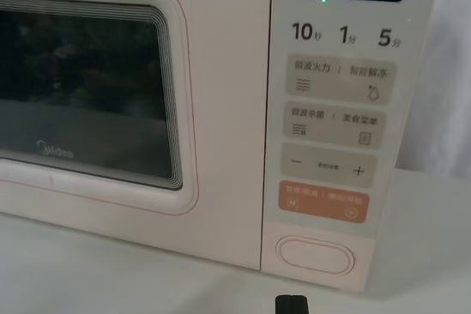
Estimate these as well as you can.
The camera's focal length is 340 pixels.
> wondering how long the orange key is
approximately 0.059 m
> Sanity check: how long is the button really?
approximately 0.057 m
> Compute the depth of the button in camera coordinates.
approximately 0.247 m
